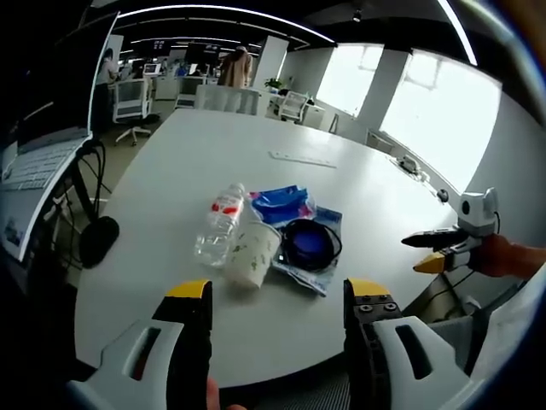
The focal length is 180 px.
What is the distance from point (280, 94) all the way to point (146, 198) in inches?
142.10

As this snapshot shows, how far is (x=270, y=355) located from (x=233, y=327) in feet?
0.20

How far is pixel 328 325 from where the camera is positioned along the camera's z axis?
0.707ft

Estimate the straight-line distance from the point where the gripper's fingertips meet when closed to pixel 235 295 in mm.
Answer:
133

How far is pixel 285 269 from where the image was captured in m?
0.25

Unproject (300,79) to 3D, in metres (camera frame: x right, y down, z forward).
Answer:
(0.675, -3.796, 4.557)

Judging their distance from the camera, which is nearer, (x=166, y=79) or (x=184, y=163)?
(x=184, y=163)

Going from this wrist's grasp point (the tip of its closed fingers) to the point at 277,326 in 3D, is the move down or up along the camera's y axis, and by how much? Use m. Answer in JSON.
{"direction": "down", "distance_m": 0.112}

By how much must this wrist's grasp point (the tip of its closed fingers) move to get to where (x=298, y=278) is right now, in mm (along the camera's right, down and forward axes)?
(31, 58, 124)

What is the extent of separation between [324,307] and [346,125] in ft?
5.64

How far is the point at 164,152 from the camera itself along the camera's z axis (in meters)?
0.44

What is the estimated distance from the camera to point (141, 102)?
1476 mm

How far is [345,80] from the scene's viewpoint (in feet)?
10.31

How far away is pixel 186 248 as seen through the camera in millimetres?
250

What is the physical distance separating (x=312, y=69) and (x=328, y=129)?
7.584ft

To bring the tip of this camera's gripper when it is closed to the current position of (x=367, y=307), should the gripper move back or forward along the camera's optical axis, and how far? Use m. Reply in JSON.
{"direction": "back", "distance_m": 0.059}

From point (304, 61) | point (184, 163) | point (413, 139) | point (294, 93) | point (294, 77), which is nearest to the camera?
point (184, 163)

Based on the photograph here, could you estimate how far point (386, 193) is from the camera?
2.242ft

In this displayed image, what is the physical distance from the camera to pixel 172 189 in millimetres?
339

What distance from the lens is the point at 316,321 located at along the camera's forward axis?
217 millimetres

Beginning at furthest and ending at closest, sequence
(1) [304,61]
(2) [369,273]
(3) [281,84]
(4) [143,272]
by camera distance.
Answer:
(1) [304,61], (3) [281,84], (2) [369,273], (4) [143,272]

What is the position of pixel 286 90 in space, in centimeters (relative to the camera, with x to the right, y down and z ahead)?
(14.7, -222.0, 302.2)

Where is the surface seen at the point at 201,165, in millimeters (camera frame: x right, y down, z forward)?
(-203, -102, 439)

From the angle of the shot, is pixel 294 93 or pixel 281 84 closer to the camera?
pixel 294 93

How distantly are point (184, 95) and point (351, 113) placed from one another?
3.06 metres

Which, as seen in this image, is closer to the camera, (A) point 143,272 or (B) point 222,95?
(A) point 143,272

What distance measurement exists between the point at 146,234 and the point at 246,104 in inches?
42.54
